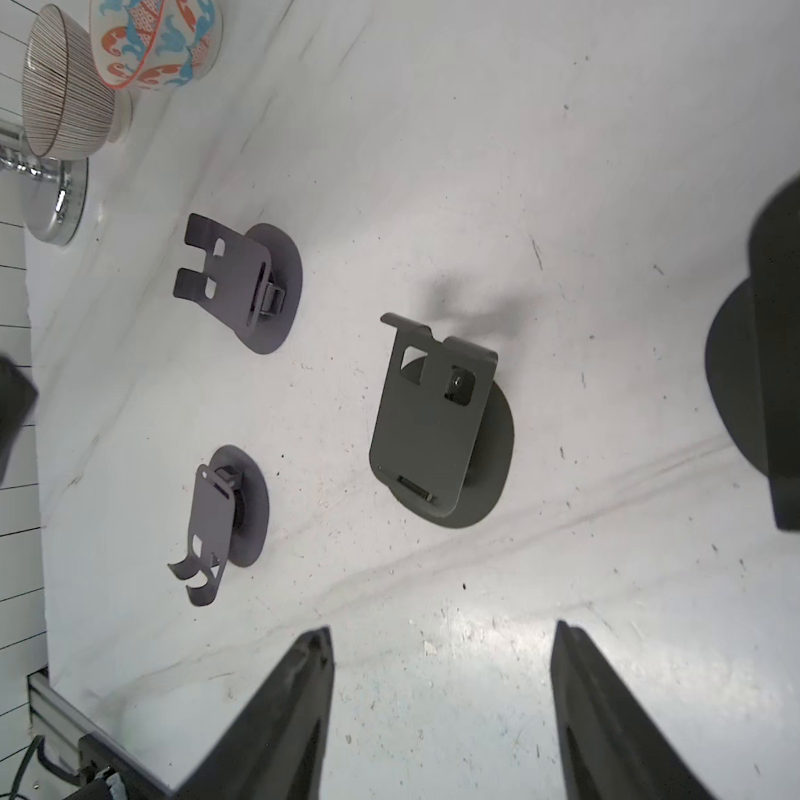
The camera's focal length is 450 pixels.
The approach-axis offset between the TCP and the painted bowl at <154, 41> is 30.0 centimeters.
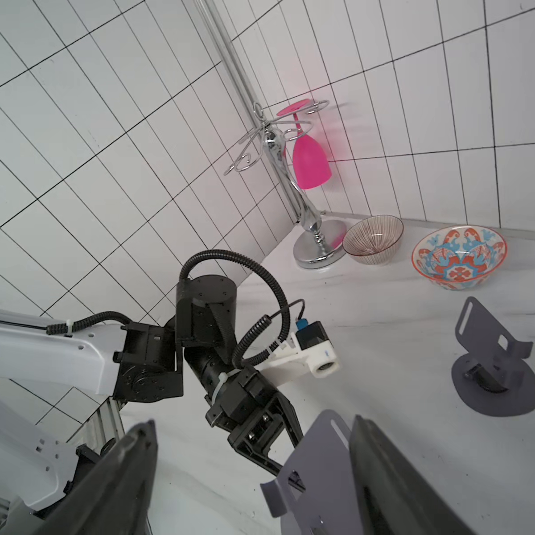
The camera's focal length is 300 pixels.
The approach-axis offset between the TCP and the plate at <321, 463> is 5.1 centimeters.
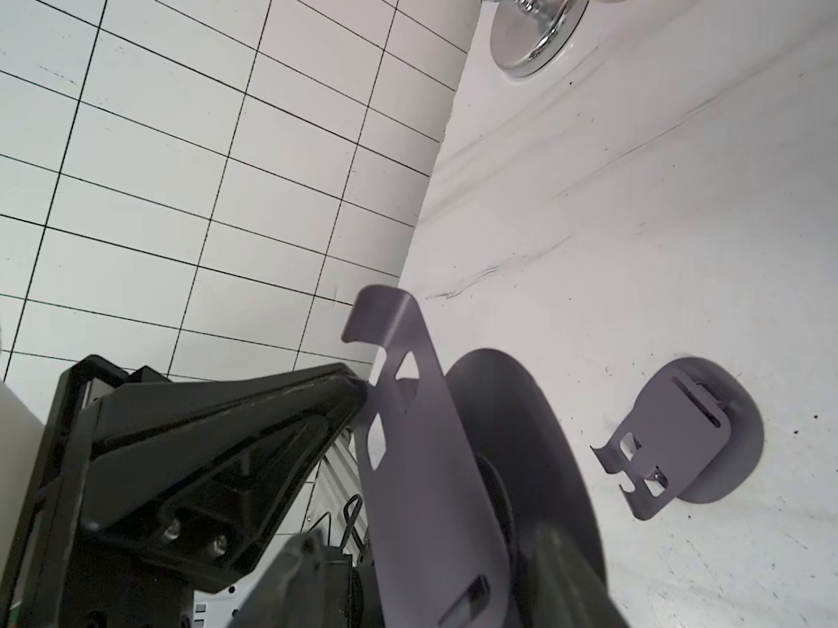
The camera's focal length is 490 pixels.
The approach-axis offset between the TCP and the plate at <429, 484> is 2.6 centimeters.
